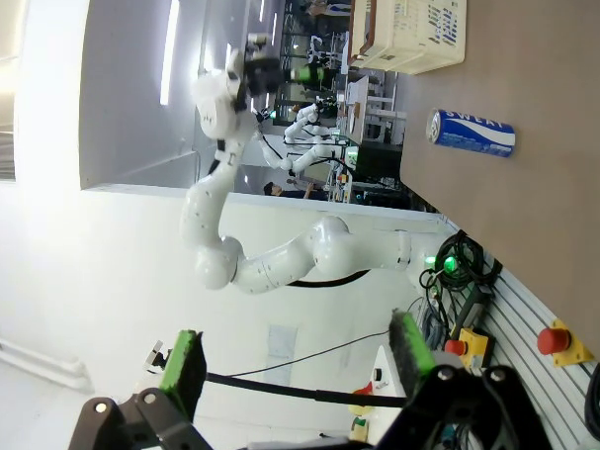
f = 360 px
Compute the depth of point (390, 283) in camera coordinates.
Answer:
Somewhere near 2040 millimetres.
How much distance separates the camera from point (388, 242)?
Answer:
About 927 millimetres.
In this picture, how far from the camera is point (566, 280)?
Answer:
I'd estimate 327 millimetres.
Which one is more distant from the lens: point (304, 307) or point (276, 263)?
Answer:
My answer is point (304, 307).
